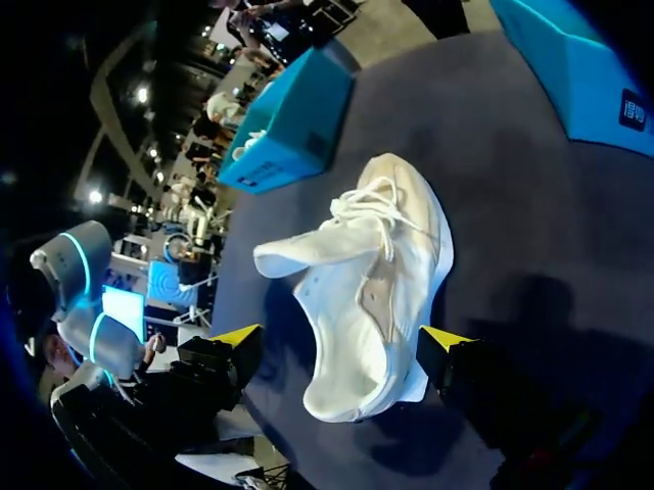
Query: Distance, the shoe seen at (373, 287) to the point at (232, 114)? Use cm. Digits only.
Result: 499.7
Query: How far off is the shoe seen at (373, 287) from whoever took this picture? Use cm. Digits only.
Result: 14.4
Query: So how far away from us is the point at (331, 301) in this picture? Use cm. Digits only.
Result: 19.2
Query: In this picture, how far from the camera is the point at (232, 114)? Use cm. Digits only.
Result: 346.5
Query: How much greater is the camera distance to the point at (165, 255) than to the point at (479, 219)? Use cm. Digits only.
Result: 210.9
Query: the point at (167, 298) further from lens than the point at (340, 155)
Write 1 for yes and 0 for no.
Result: 1
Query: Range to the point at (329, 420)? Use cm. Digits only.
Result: 12.9
